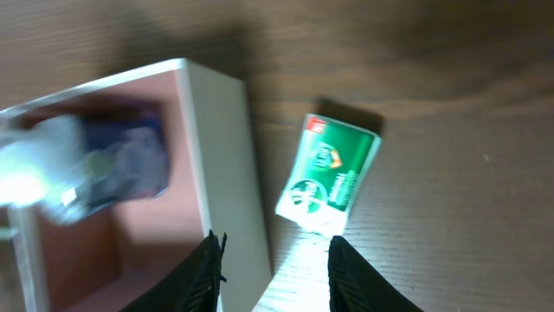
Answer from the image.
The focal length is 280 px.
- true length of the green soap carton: 8.4 cm
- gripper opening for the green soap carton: 5.0 cm
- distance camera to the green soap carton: 20.5 cm
